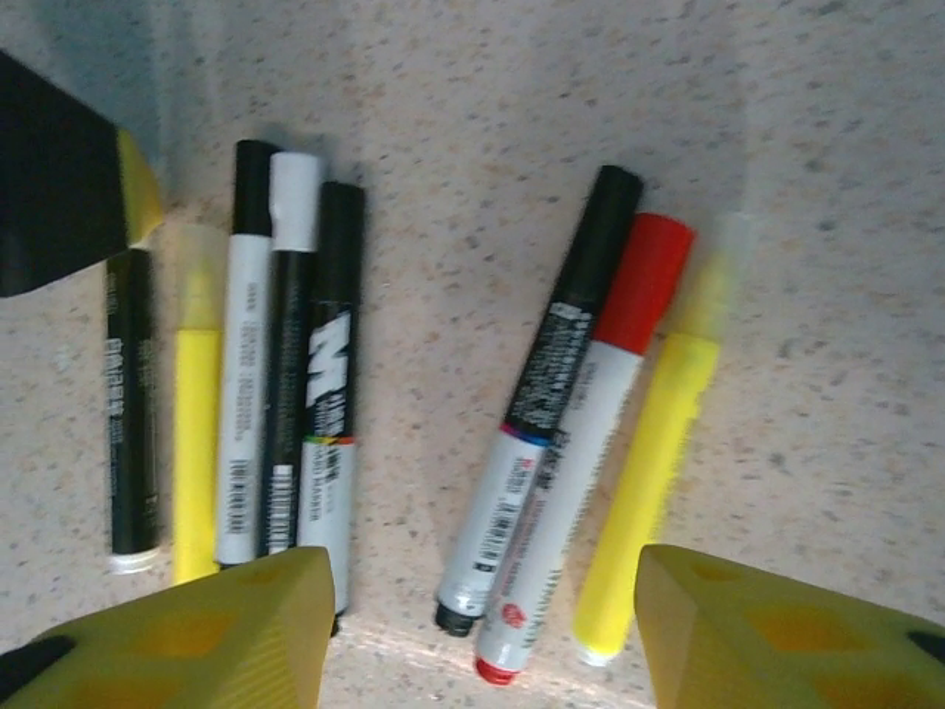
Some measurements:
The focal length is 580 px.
(1) Tell me which way, left or right, the TCP should go for the yellow pen at pixel (687,361).
Solution: right
(2) Along the line the hand is pointing, how far ahead of the fingertips does the yellow pen at pixel (687,361) lie, in centimetres? Digits only.
Solution: 7.4
